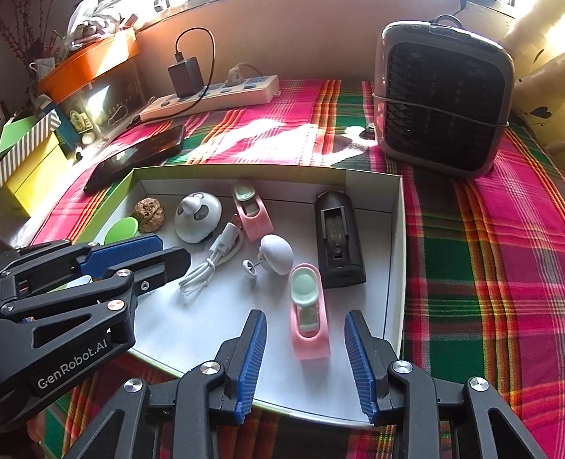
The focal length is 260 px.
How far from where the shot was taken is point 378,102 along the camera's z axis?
0.196 meters

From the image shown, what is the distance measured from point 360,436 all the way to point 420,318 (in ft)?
0.247

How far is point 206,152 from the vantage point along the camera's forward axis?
0.285 m

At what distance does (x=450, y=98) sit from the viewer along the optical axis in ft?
0.499

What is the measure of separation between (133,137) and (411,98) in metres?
0.438

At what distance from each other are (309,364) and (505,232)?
0.183 m

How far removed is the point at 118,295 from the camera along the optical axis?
98 millimetres

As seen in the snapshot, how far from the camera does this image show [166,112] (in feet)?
1.310

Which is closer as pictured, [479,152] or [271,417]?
[271,417]

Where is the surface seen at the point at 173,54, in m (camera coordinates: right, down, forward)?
(-0.258, -0.407, 0.469)

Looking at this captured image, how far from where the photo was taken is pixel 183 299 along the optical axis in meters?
0.164

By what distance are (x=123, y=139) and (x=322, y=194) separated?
0.429 meters

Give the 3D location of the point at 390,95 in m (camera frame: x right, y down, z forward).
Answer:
(0.084, -0.110, 0.180)

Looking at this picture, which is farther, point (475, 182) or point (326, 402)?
point (475, 182)

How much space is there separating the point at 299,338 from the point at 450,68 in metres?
0.207

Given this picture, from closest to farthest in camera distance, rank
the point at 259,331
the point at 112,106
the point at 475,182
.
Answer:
1. the point at 259,331
2. the point at 475,182
3. the point at 112,106

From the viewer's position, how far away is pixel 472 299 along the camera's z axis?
13.0 centimetres

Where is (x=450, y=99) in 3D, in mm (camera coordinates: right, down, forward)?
(124, -103, 152)

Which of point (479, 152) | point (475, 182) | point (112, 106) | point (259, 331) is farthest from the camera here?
point (112, 106)

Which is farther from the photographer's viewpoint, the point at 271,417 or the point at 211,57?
the point at 211,57

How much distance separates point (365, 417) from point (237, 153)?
258 millimetres

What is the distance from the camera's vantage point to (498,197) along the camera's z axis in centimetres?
18.3

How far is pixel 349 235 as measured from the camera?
0.490 feet
